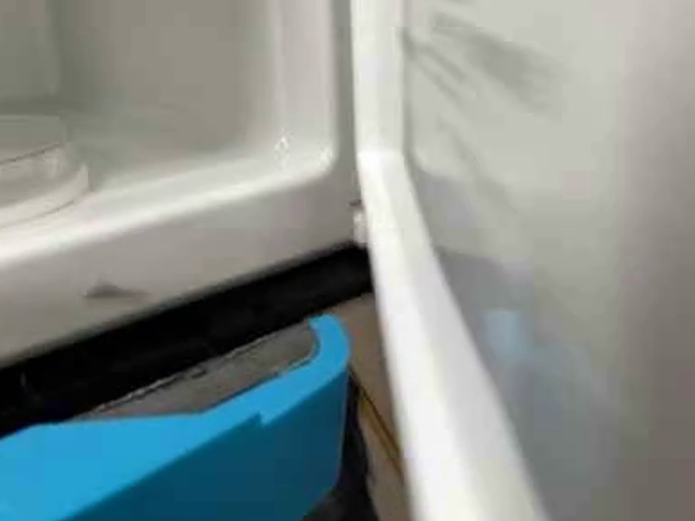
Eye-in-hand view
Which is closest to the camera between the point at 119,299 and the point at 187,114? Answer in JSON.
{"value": "point at 119,299"}
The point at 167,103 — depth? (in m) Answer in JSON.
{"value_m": 0.393}
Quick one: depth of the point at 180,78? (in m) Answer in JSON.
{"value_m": 0.379}
